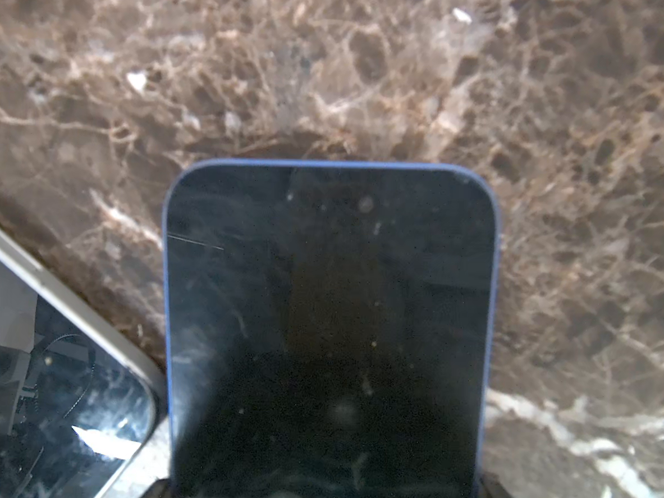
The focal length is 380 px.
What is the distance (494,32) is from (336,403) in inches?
3.31

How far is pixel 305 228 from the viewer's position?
0.259 ft

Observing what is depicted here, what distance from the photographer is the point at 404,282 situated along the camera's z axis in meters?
0.080

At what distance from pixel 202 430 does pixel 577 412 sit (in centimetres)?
9.1

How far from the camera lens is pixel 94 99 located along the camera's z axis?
0.284 ft

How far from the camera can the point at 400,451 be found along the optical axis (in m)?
0.082

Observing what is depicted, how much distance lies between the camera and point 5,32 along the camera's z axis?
0.085 metres

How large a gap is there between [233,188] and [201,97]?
0.078 ft

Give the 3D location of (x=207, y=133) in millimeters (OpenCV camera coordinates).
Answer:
(-28, -24, 87)

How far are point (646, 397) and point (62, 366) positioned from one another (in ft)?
0.460

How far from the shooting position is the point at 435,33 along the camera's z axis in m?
0.088

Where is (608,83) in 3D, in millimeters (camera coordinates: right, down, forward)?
(62, -34, 89)

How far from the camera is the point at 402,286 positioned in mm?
80

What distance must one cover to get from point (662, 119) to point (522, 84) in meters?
0.033

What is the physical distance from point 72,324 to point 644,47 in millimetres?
139

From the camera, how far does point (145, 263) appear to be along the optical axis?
8.8cm

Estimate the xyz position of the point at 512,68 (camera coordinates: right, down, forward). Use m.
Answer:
(0.040, -0.037, 0.088)

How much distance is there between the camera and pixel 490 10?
0.088 metres
